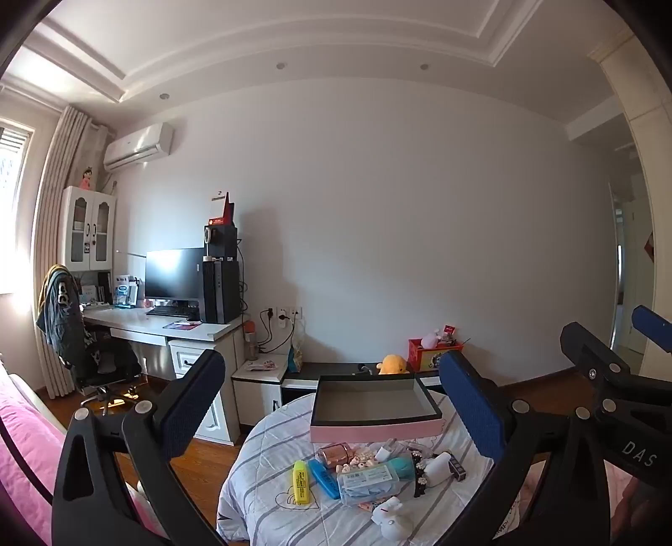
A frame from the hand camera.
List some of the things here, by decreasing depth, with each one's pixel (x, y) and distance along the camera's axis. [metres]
black computer monitor: [176, 274], 1.577 m
red box: [421, 359], 1.478 m
yellow plush toy: [392, 364], 1.414 m
black computer tower: [222, 293], 1.391 m
pink cardboard box: [352, 409], 0.592 m
yellow highlighter: [300, 476], 0.342 m
black floral hair clip: [421, 481], 0.296 m
clear plastic box: [367, 484], 0.283 m

